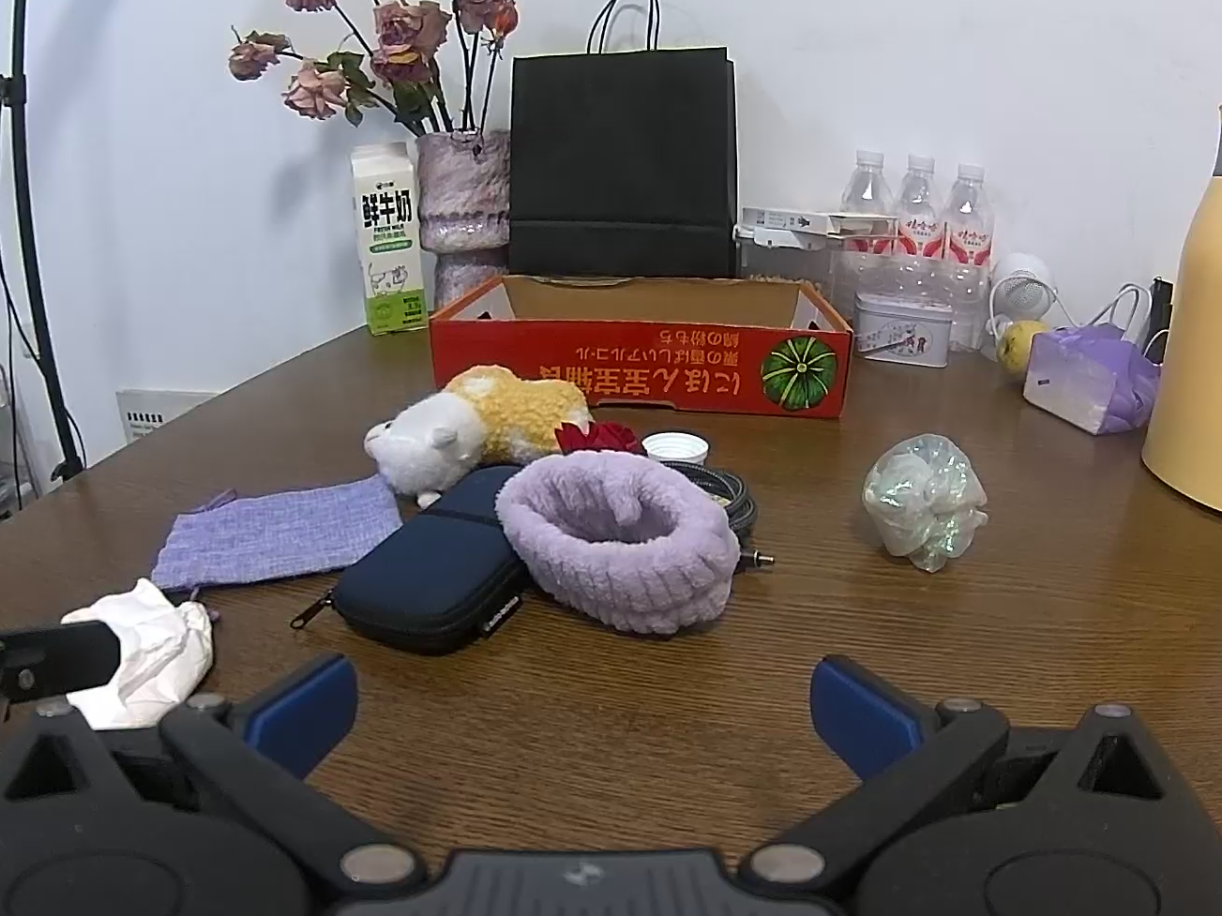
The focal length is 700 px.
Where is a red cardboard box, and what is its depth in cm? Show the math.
Location: (696, 345)
Edge pixels: (429, 329), (850, 352)
Size in the image = √((850 − 429)² + (352 − 329)²) = 422 px
Real size ≈ 32.2 cm
Depth = focal length × real size / size in the image = 700 × 32.2 / 422 = 53.4 cm
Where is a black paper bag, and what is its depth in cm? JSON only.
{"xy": [623, 142], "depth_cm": 68.5}
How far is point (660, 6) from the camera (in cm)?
68.8
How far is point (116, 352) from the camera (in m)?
1.188
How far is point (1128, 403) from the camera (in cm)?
47.9
